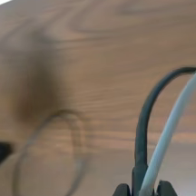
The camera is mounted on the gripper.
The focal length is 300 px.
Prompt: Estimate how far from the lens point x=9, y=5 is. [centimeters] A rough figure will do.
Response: 70 centimeters

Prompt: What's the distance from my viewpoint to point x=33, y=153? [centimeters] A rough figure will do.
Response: 60 centimeters

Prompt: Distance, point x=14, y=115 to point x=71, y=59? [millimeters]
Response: 177 millimeters

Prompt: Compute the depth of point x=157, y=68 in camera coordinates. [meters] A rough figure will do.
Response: 0.48 meters

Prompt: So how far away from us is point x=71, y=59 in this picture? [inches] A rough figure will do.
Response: 23 inches

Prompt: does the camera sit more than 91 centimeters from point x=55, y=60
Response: no

